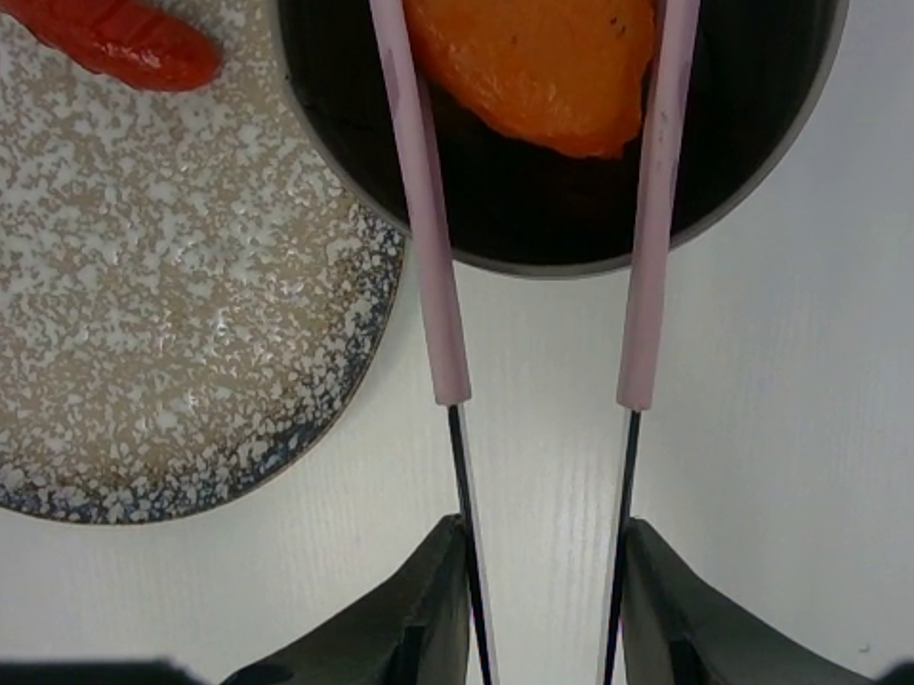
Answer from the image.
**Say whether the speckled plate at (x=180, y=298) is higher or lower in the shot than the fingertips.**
higher

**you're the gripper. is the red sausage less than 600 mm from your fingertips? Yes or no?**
yes

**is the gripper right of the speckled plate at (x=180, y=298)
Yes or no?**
yes

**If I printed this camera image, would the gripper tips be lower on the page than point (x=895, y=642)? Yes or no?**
no

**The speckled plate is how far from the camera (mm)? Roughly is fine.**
299

